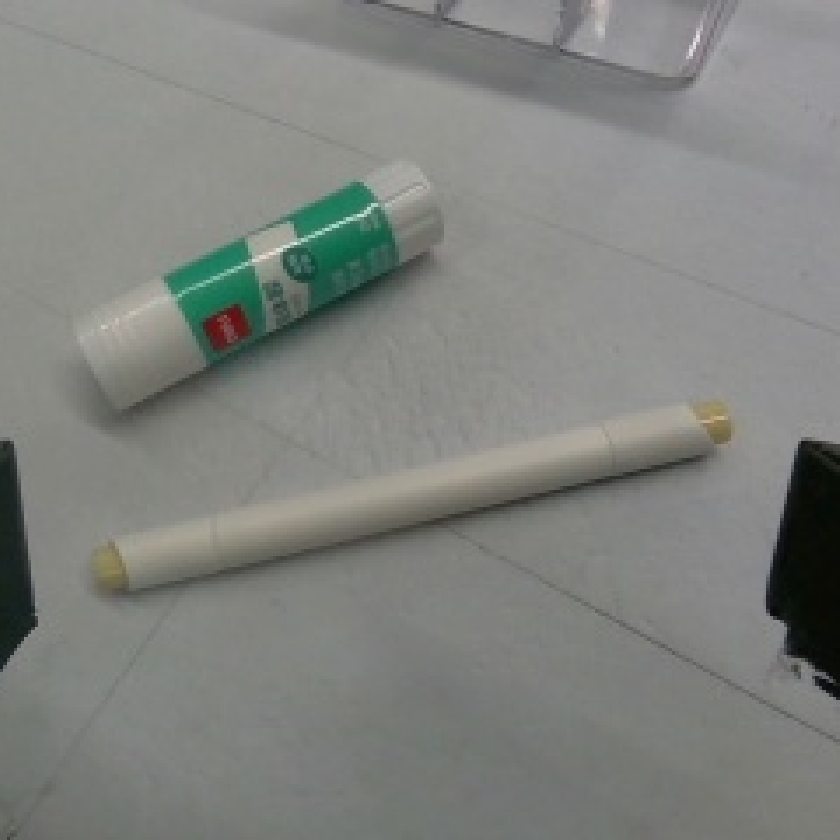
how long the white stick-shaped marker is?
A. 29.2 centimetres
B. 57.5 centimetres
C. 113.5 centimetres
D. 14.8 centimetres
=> D
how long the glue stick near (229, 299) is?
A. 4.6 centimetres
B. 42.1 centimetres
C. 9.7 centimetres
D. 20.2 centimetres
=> C
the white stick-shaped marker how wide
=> 1.3 centimetres
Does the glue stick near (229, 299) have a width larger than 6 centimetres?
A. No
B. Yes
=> A
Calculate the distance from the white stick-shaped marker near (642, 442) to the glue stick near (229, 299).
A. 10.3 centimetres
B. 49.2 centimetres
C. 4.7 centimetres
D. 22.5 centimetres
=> A
